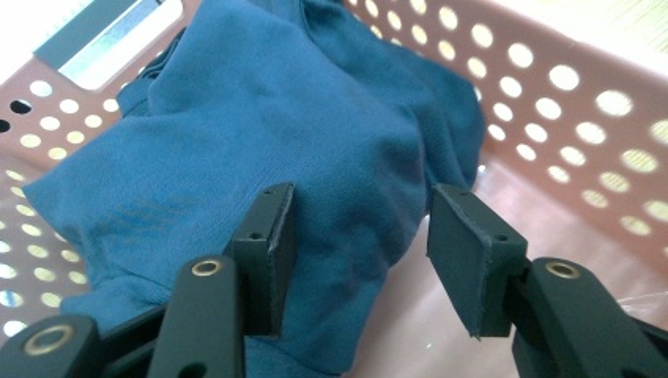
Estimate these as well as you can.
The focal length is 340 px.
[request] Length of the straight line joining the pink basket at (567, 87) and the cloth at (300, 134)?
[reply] 8.7 cm
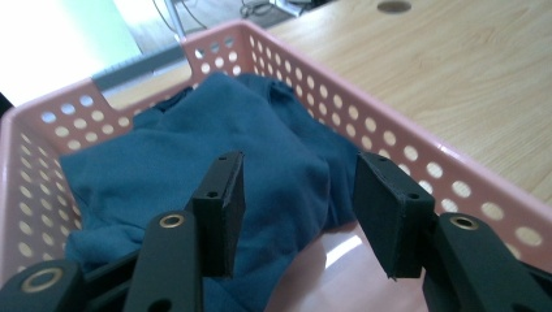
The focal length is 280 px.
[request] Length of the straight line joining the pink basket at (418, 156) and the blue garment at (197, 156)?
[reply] 13.7 cm
